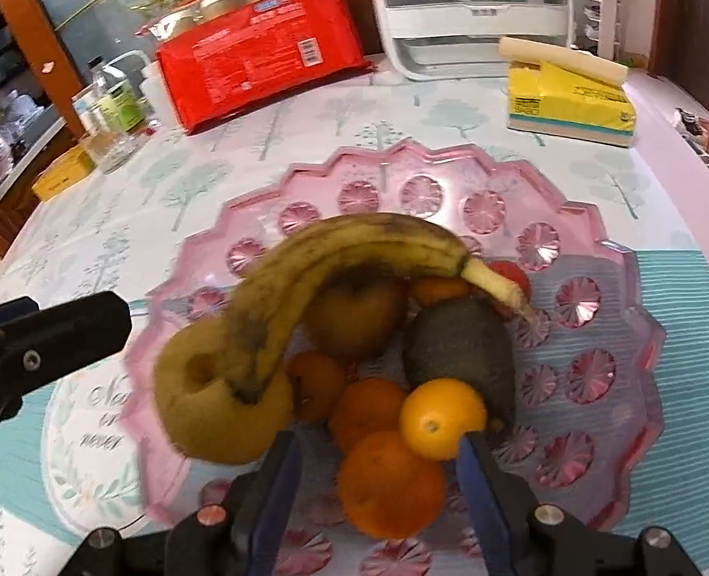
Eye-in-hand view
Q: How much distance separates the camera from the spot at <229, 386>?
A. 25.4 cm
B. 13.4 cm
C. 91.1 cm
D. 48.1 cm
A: B
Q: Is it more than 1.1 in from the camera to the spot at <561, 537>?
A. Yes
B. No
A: A
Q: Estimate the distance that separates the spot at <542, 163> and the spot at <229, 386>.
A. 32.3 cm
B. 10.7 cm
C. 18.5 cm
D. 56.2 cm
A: A
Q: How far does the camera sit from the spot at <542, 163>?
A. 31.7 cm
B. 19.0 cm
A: A
